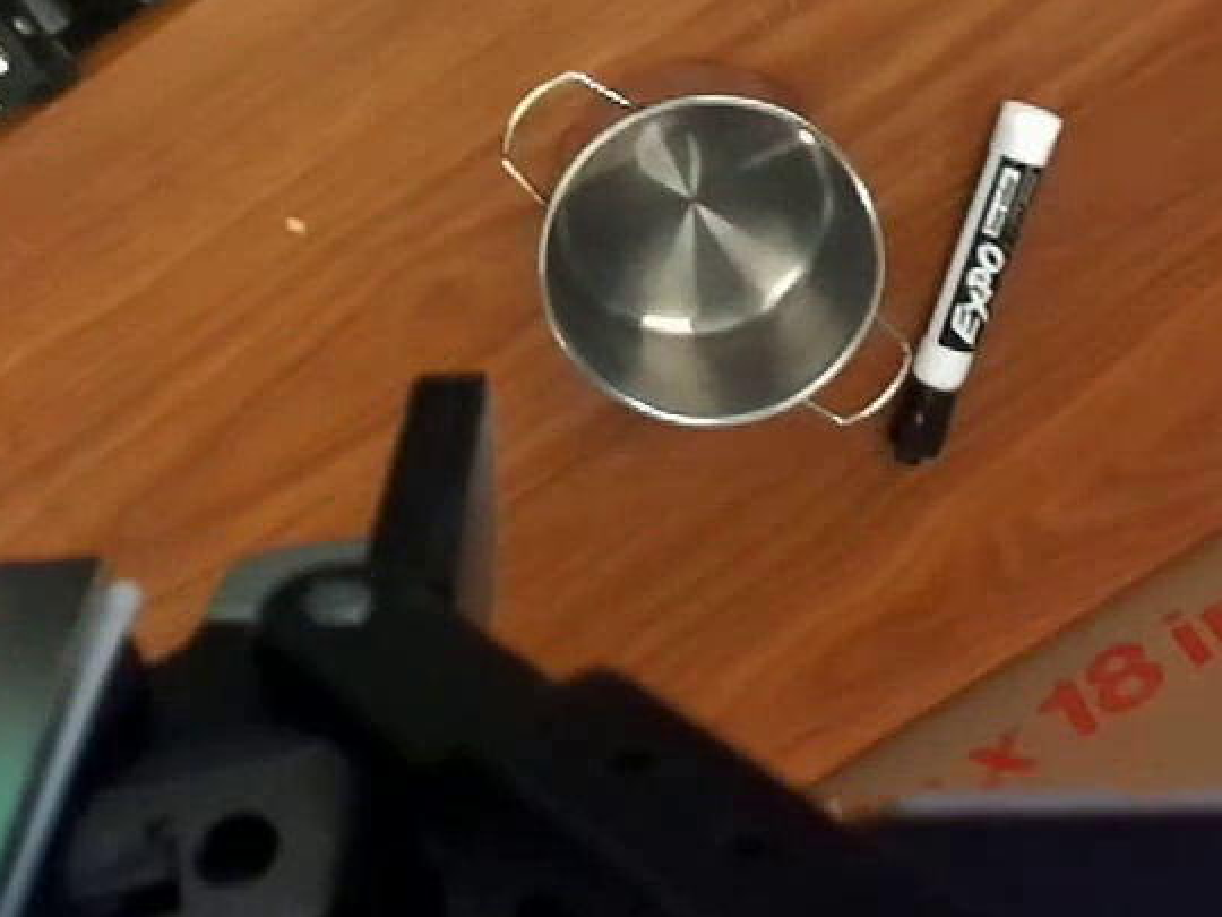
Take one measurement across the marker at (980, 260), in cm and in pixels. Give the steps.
Real size ≈ 12.3 cm
Edges: (909, 465), (1035, 106)
Apparent size = √((1035 − 909)² + (465 − 106)²) = 380 px
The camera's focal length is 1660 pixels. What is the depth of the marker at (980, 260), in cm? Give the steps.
Distance = focal length × real size / apparent size = 1660 × 12.3 / 380 = 53.7 cm
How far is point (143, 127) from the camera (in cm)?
50.7
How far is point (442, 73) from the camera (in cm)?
50.7
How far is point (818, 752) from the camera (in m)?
0.57
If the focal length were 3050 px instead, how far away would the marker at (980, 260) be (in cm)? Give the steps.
Distance = focal length × real size / apparent size = 3050 × 12.3 / 380 = 98.7 cm
